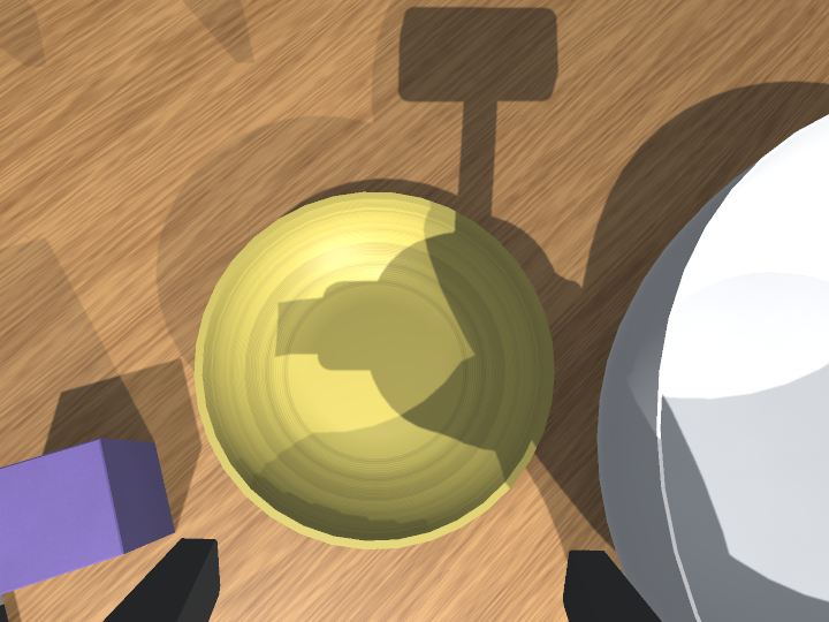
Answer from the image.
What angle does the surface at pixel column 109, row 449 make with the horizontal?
Roughly 90°.
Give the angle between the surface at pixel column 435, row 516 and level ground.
Roughly 60°.
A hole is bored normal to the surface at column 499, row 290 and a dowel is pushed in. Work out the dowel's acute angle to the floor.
Roughly 37°.
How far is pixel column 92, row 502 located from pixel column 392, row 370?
Roughly 12.3 cm.
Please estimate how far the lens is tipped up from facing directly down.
Roughly 14°.
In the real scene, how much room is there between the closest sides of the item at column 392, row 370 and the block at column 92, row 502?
Roughly 2.7 cm.
